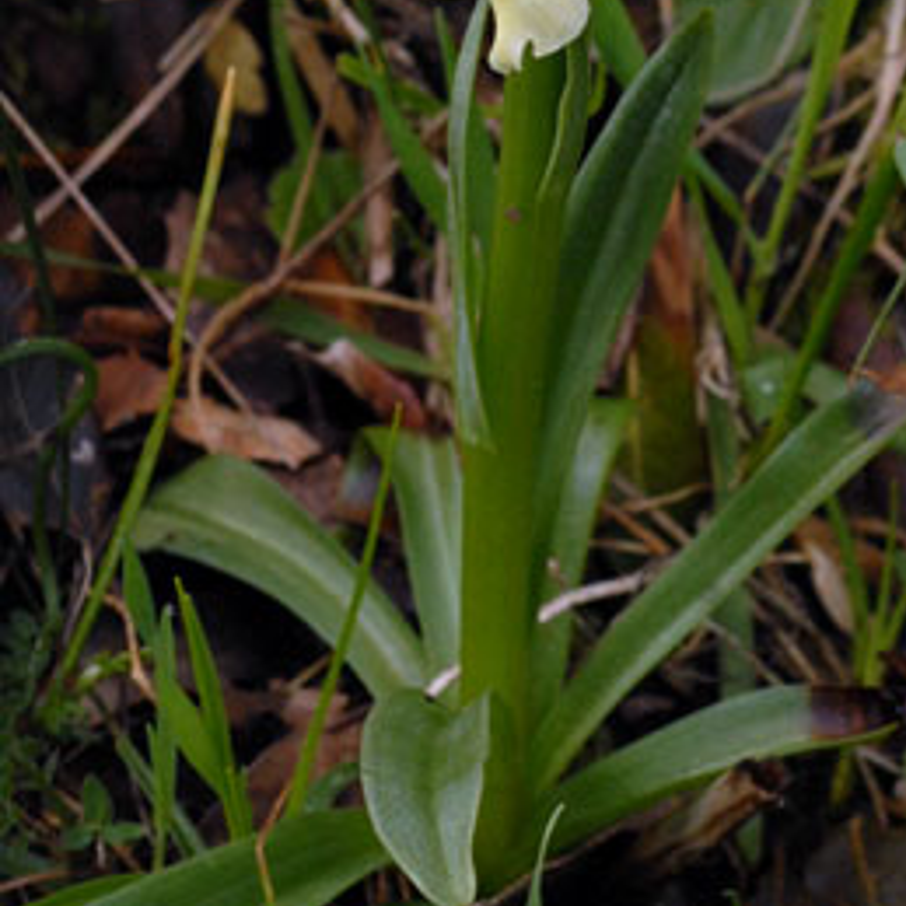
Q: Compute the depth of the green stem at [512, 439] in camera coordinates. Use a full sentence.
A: The camera sees the green stem at [512, 439] at a depth of 27.2 centimetres.
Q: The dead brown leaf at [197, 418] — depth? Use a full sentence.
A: In this image, the depth of the dead brown leaf at [197, 418] is roughly 33.3 centimetres.
